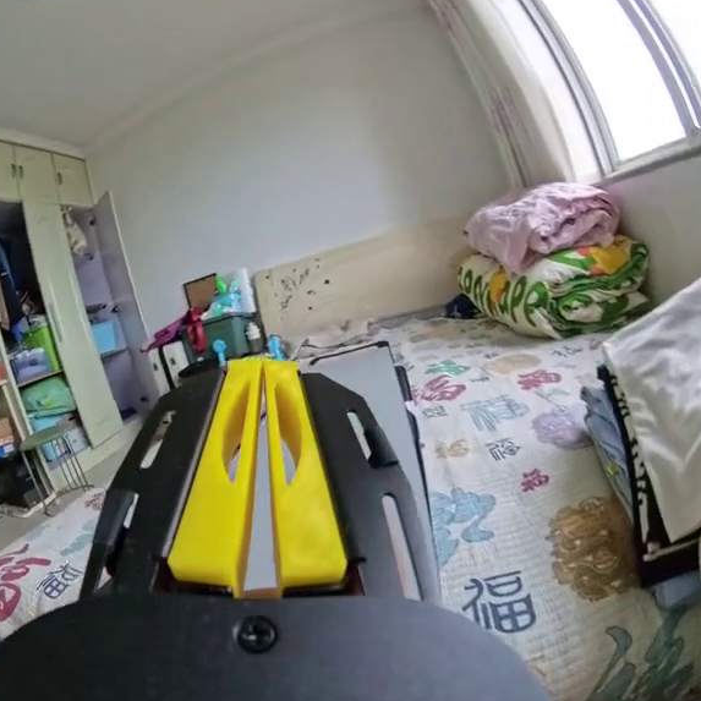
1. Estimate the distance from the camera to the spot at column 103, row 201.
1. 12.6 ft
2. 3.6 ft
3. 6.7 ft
1
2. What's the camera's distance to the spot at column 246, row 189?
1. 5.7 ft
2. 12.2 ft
2
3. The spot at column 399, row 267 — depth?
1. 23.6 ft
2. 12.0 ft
2
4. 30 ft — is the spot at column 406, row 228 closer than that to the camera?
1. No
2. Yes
2
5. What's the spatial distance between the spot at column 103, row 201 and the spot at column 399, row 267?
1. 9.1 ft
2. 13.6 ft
2
